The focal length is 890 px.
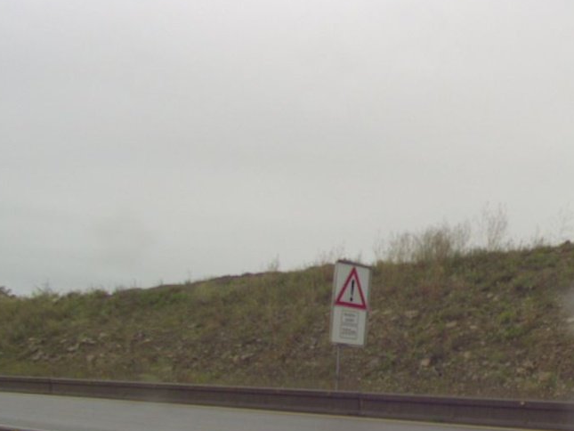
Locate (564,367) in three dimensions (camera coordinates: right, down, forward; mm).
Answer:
(7007, 3677, 21505)

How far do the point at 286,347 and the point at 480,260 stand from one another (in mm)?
7401

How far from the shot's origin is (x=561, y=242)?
98.5 feet

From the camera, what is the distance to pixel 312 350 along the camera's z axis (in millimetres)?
29127

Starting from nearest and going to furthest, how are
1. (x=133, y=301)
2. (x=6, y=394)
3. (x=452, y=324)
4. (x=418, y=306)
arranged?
1. (x=6, y=394)
2. (x=452, y=324)
3. (x=418, y=306)
4. (x=133, y=301)

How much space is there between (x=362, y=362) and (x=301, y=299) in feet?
27.6

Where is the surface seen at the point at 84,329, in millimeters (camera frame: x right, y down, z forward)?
(-9212, 5203, 42609)

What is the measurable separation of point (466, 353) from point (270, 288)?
14.5 m

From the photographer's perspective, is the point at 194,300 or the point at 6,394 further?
the point at 194,300

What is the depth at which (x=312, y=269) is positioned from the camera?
35250 millimetres

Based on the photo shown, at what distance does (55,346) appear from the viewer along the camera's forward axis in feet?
139

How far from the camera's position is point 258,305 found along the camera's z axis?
119ft

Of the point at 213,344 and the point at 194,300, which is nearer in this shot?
the point at 213,344

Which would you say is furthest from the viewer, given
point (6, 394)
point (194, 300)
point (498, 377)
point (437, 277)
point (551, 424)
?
point (194, 300)

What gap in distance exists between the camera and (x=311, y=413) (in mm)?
17350

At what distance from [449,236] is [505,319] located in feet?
23.5

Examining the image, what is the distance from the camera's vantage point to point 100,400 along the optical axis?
2334 cm

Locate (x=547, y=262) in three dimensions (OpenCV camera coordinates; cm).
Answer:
(840, 140, 2780)

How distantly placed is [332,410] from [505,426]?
4.18 meters

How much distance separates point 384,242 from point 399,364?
787 centimetres

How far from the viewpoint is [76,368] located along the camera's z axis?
34.8 m

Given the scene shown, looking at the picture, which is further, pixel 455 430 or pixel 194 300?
pixel 194 300

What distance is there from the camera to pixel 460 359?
79.2ft
